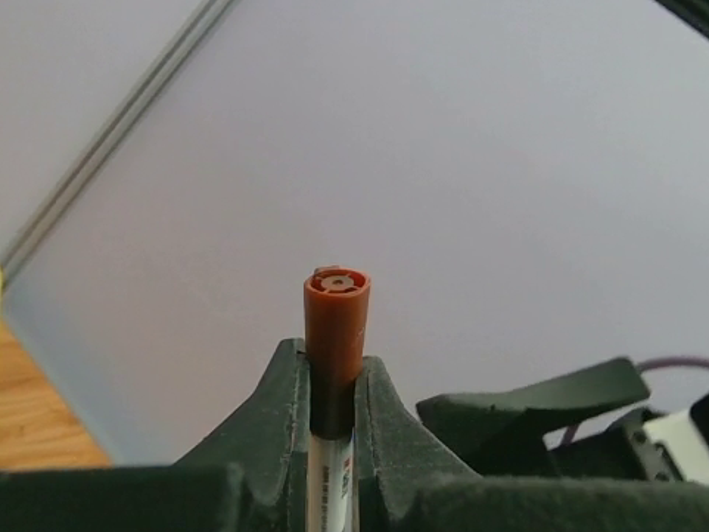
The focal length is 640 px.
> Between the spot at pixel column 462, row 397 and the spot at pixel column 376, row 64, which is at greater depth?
the spot at pixel column 376, row 64
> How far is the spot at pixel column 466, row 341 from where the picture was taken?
approximately 0.814m
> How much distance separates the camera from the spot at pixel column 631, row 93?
approximately 0.772m
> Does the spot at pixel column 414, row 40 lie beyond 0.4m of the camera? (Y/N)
Y
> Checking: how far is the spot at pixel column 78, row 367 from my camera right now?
approximately 0.989m
